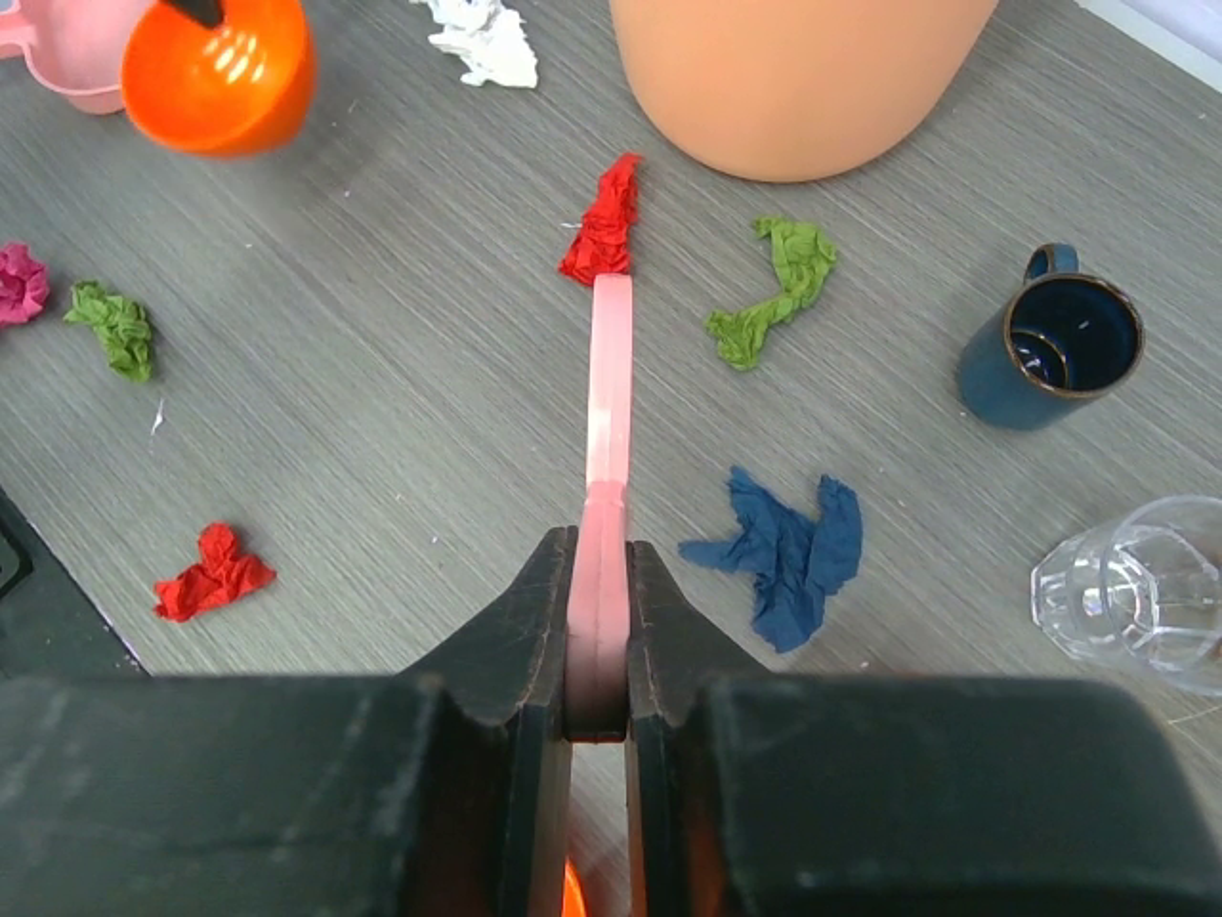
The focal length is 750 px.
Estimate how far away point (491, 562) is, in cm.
42.8
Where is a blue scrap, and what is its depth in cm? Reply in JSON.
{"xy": [799, 558], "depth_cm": 40.3}
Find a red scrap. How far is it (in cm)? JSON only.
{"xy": [600, 247], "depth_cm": 44.9}
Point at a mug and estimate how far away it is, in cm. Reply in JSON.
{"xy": [1066, 339], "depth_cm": 39.1}
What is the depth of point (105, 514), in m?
0.454
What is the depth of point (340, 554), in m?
0.436
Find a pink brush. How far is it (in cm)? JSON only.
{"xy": [596, 669], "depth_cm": 10.4}
